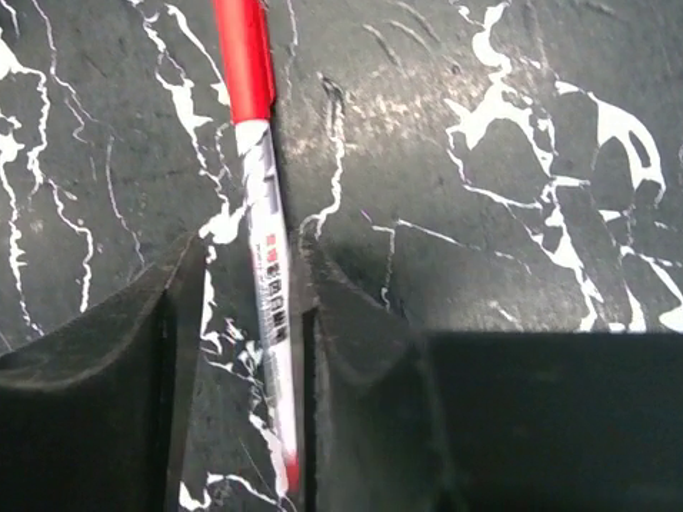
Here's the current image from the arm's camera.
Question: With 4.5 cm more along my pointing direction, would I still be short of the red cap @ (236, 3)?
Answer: yes

